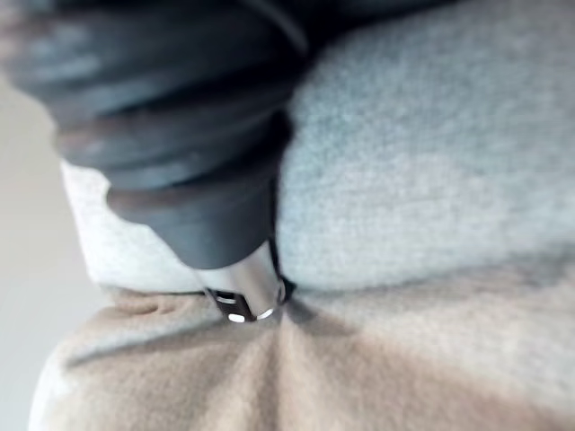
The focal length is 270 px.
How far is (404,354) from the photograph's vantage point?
79 millimetres

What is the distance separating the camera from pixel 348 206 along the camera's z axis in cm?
7.3

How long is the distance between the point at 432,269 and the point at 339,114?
0.165ft

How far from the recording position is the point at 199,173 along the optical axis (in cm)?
6.4

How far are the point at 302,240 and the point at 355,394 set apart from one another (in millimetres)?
45

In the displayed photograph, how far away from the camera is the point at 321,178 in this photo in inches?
2.86

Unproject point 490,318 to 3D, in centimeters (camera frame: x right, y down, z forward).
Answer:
(5.5, 2.4, 7.0)

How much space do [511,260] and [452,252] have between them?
0.045ft

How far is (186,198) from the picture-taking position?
65mm

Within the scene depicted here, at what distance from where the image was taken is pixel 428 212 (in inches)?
2.69

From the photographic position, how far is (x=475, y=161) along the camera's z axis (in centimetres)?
6.2

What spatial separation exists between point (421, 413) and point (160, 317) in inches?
3.37

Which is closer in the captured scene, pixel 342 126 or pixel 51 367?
pixel 342 126

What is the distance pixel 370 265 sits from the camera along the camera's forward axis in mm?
79

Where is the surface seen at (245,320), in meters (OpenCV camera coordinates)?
(-0.012, 0.033, 0.095)

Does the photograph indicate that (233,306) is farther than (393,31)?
Yes

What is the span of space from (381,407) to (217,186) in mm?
70

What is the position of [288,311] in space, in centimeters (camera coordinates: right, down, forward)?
(0.3, 3.2, 10.0)

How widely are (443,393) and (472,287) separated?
29mm

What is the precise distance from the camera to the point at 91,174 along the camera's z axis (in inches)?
3.19

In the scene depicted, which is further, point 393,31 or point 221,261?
point 221,261
